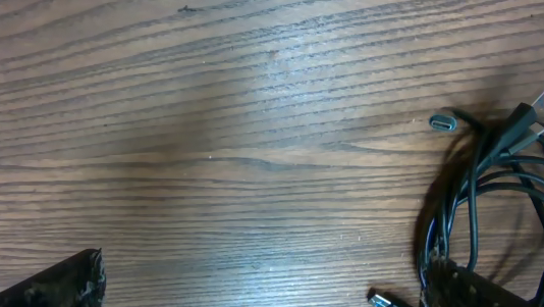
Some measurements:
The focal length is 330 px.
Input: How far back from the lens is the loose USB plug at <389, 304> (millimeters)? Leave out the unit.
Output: 239
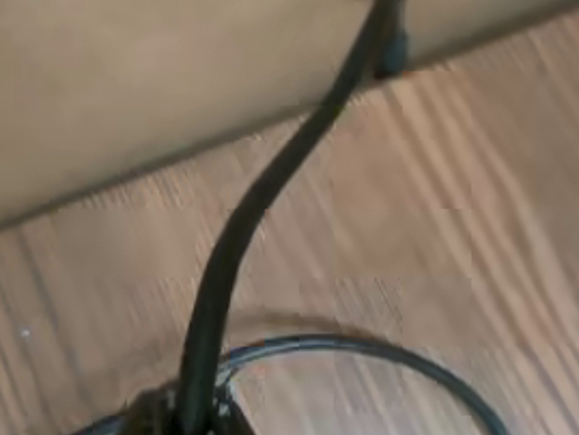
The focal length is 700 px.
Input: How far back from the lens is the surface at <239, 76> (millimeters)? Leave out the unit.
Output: 225
